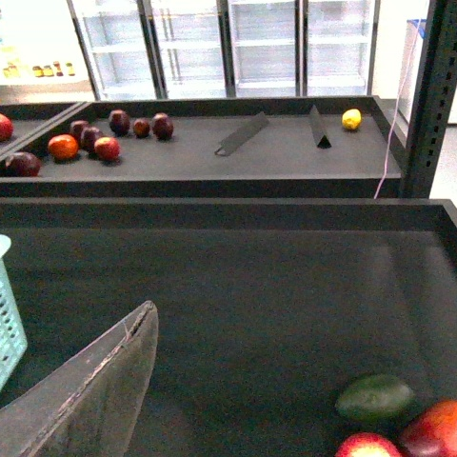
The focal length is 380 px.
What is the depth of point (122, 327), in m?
0.08
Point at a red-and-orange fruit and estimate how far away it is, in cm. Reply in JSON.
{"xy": [444, 429], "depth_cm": 41.5}
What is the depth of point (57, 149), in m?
1.19
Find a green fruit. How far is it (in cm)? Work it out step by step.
Location: (376, 398)
Edges: (337, 398), (414, 398)
Apparent size = 414 - 337 = 77 px
True size ~ 9.5 cm
Distance = focal length * true size / apparent size = 380 * 9.5 / 77 = 46.9 cm
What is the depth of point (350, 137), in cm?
131.3
